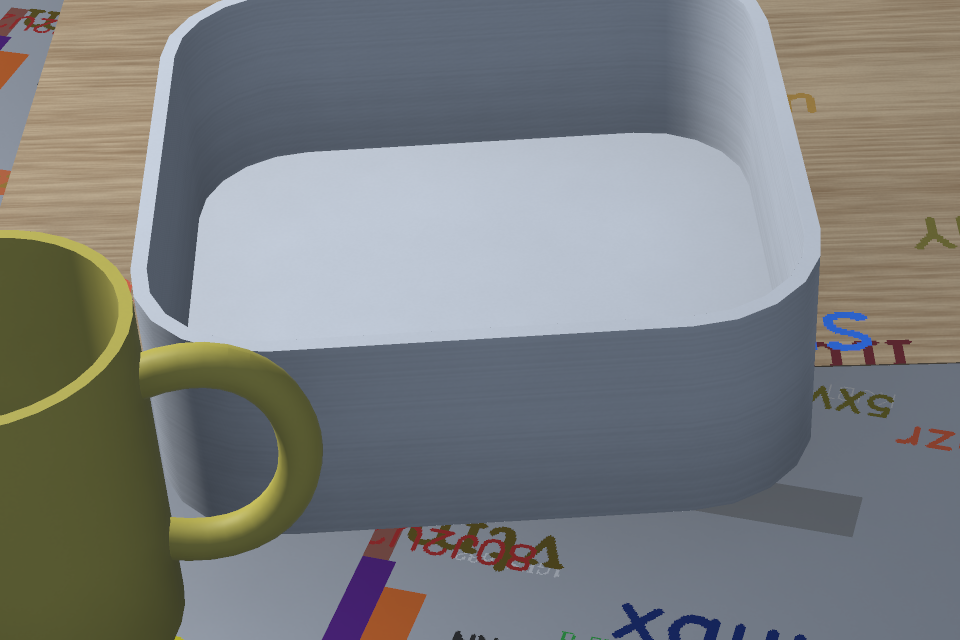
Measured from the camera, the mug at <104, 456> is 49 centimetres away.
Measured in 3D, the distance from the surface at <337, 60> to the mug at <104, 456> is 21 centimetres.
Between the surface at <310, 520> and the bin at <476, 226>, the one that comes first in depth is the surface at <310, 520>.
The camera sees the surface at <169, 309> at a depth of 59 centimetres.
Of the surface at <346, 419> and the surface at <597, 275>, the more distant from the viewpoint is the surface at <597, 275>.
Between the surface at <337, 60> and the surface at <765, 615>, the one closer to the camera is the surface at <765, 615>.
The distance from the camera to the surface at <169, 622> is 53 centimetres.
